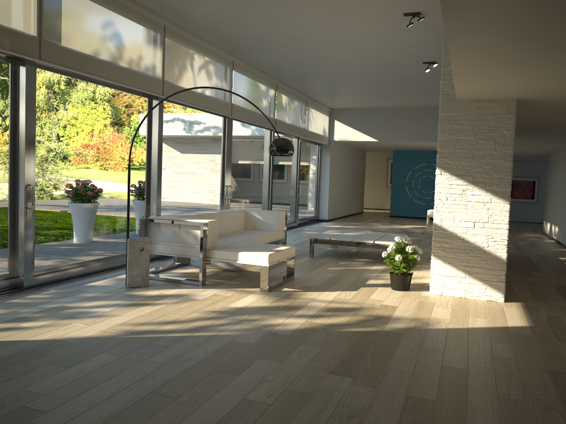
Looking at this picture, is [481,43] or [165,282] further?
[165,282]

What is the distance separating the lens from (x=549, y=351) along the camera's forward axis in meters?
3.36

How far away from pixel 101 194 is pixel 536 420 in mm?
4614

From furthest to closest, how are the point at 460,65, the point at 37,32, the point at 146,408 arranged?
the point at 37,32, the point at 460,65, the point at 146,408

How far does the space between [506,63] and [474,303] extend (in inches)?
91.7

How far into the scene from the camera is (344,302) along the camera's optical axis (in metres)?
4.49

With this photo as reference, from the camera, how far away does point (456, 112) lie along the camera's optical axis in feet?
15.8

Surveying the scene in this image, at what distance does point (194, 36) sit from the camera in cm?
669

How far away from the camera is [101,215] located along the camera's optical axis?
5.46m

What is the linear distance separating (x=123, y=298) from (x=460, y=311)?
299 centimetres

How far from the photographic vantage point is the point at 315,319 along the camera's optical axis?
3.91 meters

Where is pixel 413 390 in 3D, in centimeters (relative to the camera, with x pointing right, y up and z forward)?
(70, -100, 264)

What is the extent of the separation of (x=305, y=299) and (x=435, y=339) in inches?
53.6

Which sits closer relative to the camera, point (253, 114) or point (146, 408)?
point (146, 408)

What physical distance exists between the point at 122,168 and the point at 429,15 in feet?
13.0

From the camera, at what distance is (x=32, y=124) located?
4487 millimetres

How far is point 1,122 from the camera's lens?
14.3 ft

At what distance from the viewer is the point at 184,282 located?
5.02 meters

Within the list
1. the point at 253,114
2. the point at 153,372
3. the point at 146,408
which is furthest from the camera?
the point at 253,114

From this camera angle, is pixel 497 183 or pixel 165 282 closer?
pixel 497 183

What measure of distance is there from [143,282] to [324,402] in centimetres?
284

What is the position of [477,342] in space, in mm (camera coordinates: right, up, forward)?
(1383, -976, 3490)

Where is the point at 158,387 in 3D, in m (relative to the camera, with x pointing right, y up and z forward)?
(-0.65, -0.95, 2.56)
